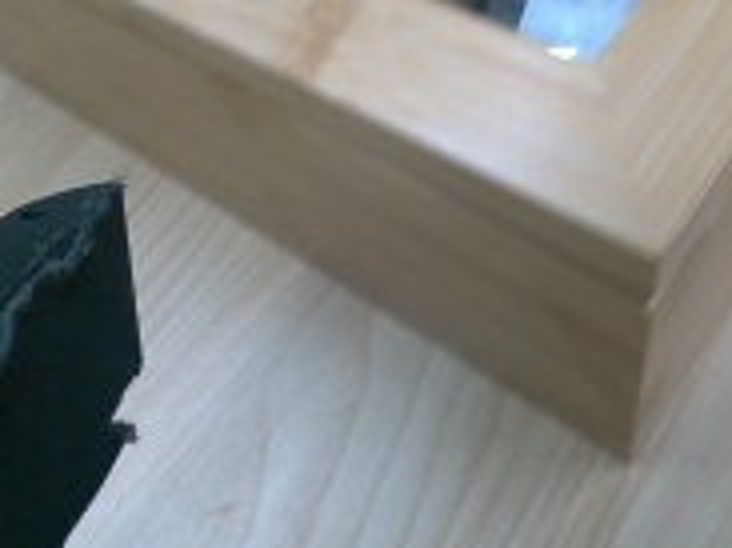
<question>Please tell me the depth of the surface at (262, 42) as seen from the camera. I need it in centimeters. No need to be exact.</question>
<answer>About 15 cm.</answer>
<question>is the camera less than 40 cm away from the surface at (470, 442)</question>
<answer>Yes.</answer>
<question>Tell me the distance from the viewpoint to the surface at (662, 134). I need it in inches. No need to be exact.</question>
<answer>Depth: 5 in.</answer>
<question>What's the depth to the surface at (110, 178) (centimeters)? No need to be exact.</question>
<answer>Roughly 25 cm from the viewpoint.</answer>
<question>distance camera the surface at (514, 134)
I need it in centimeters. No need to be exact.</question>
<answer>Roughly 13 cm from the viewpoint.</answer>
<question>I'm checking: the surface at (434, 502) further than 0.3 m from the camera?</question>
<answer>No.</answer>
